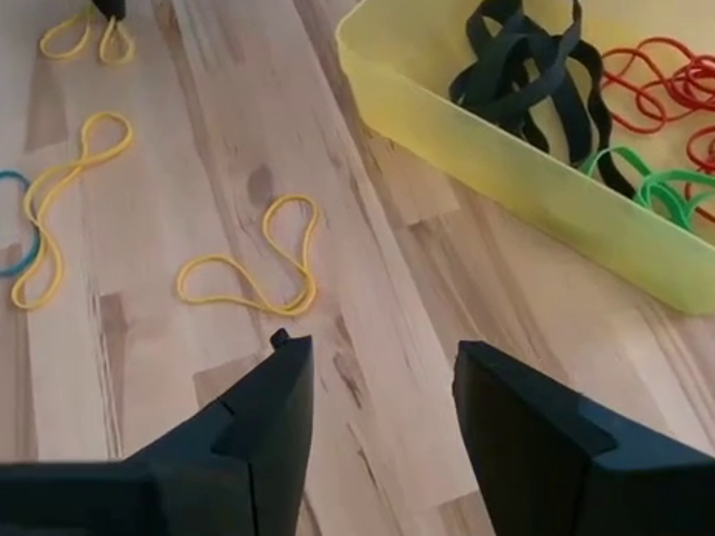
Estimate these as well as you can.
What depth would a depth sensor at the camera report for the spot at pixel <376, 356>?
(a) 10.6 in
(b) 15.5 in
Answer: (a) 10.6 in
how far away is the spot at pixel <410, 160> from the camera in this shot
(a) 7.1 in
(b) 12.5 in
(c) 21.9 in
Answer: (b) 12.5 in
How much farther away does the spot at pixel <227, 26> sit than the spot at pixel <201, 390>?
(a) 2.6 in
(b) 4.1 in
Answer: (b) 4.1 in
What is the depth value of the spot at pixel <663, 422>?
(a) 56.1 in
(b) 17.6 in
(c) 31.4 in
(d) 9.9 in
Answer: (d) 9.9 in
